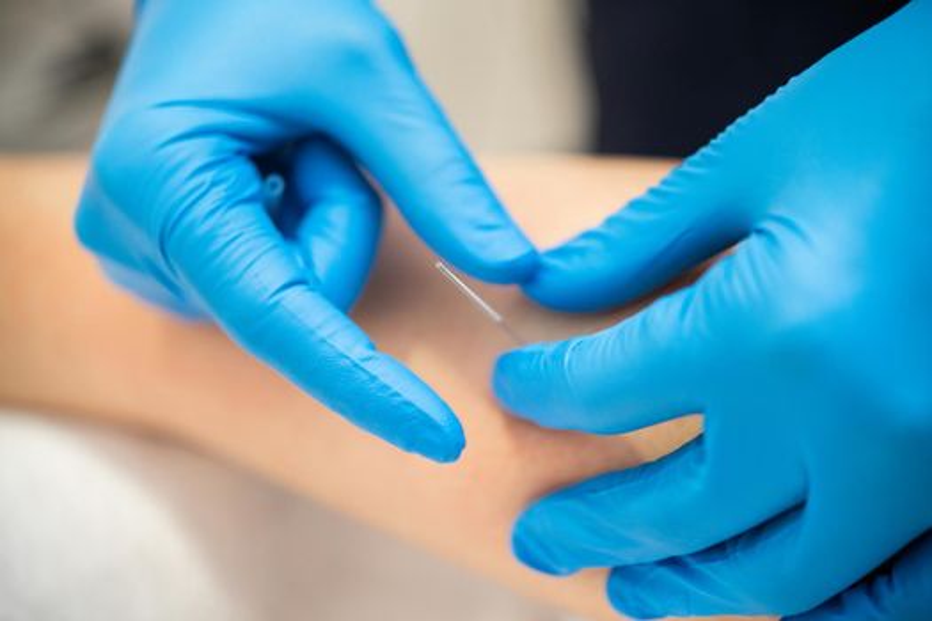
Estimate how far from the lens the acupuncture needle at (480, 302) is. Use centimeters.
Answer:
24.3 centimeters.
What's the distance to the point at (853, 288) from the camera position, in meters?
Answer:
It's roughly 0.207 meters from the lens.
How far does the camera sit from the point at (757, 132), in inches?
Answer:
Somewhere near 9.1 inches.
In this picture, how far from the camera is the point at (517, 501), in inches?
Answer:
Its depth is about 10.0 inches.
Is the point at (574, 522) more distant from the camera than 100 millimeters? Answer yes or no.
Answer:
yes
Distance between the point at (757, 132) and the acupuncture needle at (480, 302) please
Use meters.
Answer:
Roughly 0.063 meters.
